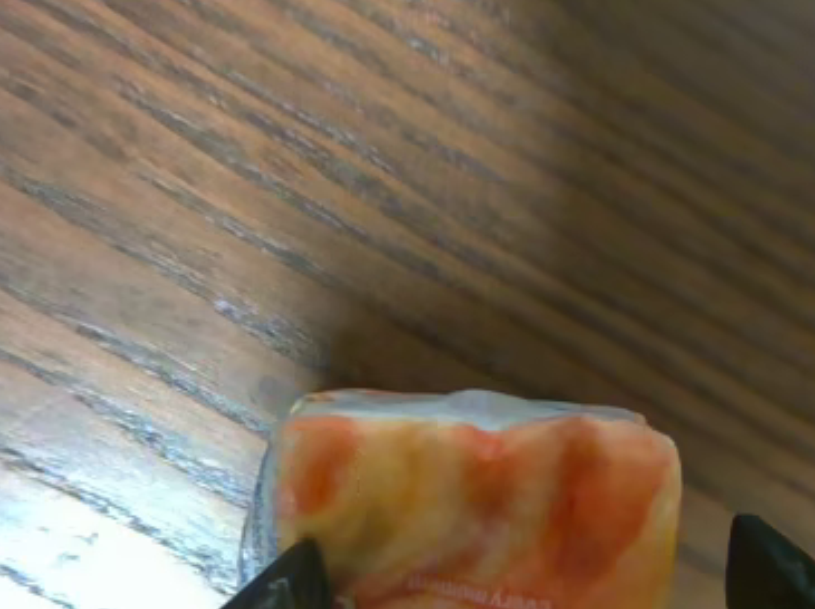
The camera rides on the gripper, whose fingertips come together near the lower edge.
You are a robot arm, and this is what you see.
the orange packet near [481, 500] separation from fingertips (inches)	0.6
